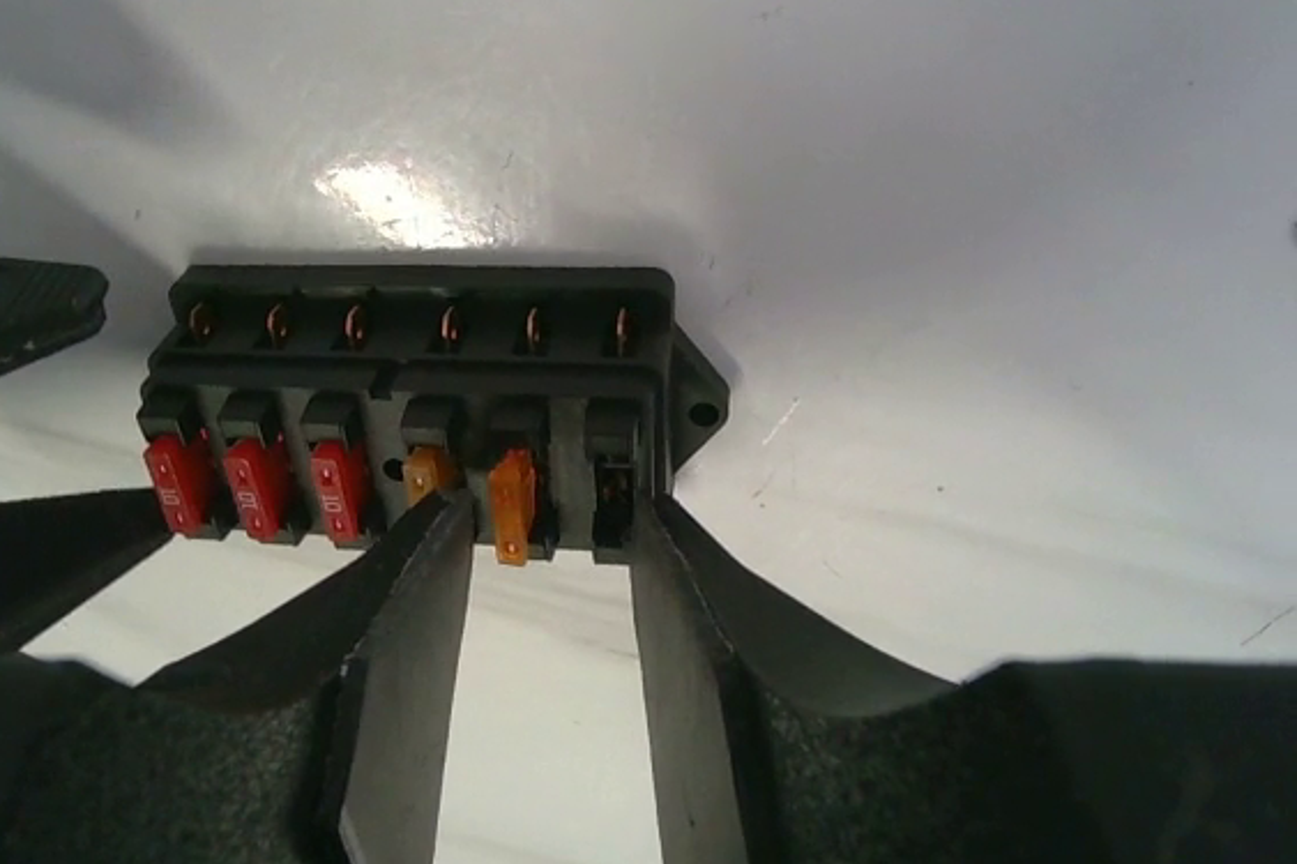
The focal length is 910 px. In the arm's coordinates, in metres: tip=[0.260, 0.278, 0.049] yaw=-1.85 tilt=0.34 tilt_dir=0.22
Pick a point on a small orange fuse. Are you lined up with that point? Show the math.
Small orange fuse: pixel (510, 480)
Going straight down, the gripper lands at: (532, 509)
Error right in the picture: about -0.002 m
Error up in the picture: about 0.009 m
Picture right, in the arm's axes = (cos(yaw), sin(yaw)) = (cos(-1.85), sin(-1.85)) = (-0.276, -0.961)
Picture up, in the arm's axes = (-sin(yaw), cos(yaw)) = (0.961, -0.276)
Move = error right * picture right + error up * picture up = -0.002 * (-0.276, -0.961) + 0.009 * (0.961, -0.276) = (0.009, -0.001) m
New position = tip + move = (0.260, 0.278) + (0.009, -0.001) = (0.269, 0.277) m
Distance to move = sqrt(0.009^2 + (-0.001)^2) = 0.009 m
Lined up (within 0.02 m)? 0.009 < 0.02, so yes
